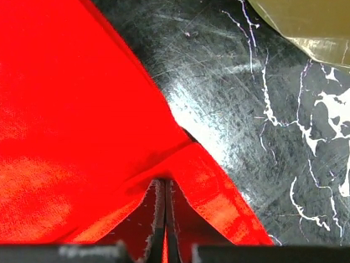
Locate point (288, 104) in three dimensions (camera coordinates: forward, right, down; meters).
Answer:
(0.154, 0.053, -0.013)

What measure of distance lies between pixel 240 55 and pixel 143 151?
0.195ft

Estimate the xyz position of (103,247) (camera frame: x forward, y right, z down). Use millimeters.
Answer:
(34, -8, 12)

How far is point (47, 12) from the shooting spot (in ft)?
0.416

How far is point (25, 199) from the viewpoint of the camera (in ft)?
0.465

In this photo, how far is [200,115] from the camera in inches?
5.83

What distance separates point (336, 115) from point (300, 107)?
0.020 meters

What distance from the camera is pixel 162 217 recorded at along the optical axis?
10.2 centimetres

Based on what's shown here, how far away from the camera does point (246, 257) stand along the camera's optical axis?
3.3 cm

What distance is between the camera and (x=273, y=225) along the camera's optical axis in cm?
17.0

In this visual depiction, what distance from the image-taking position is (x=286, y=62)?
14.9 centimetres

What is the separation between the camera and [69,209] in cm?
14.6

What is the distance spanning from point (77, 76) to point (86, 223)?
67 millimetres

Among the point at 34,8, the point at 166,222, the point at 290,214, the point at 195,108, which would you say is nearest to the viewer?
the point at 166,222

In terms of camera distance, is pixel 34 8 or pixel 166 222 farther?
pixel 34 8

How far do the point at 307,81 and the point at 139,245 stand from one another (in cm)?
11.4

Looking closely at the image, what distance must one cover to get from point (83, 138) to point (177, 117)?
0.137 feet

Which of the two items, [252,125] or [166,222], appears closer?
[166,222]

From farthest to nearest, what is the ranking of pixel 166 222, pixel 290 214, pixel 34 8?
1. pixel 290 214
2. pixel 34 8
3. pixel 166 222

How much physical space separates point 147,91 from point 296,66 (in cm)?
6.8

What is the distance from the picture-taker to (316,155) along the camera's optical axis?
0.164 meters

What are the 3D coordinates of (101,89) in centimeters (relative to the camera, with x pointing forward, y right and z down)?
(13.7, -3.1, -1.7)

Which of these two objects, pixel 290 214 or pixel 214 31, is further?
pixel 290 214
